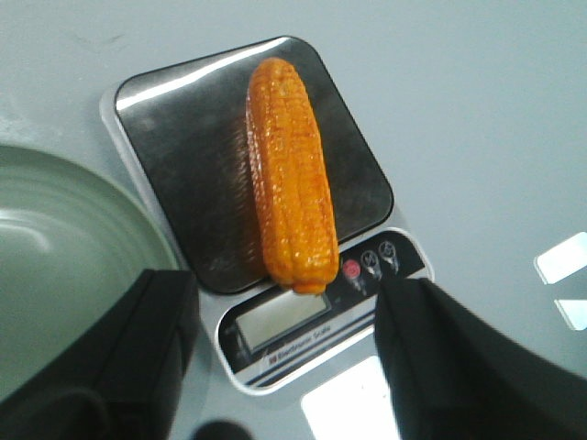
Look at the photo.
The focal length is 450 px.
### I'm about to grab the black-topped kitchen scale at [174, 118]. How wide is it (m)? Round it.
It measures about 0.14 m.

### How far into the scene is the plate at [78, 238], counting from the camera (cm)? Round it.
Roughly 26 cm from the viewpoint.

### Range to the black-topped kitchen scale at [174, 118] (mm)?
About 262 mm.

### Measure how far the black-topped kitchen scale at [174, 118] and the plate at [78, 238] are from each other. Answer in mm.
I get 88 mm.

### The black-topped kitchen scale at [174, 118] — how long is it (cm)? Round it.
It comes to about 19 cm.

